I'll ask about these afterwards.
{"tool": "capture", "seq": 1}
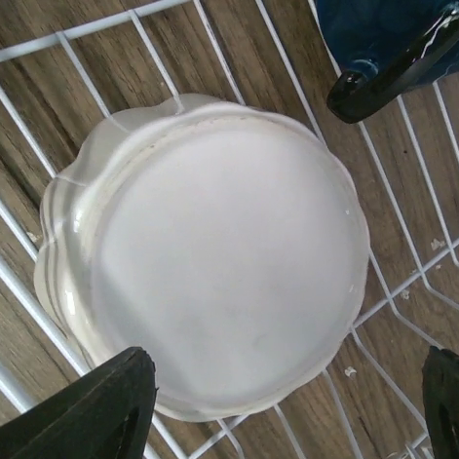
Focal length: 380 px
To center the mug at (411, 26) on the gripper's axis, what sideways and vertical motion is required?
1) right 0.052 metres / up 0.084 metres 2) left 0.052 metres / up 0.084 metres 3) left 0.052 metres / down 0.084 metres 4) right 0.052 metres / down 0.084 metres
1) right 0.052 metres / up 0.084 metres
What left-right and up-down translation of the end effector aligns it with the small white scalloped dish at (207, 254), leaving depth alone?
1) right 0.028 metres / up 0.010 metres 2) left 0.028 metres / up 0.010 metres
2) left 0.028 metres / up 0.010 metres
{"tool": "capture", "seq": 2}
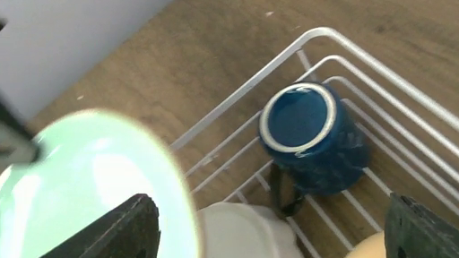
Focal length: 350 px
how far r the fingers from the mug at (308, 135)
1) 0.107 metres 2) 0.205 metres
2) 0.205 metres
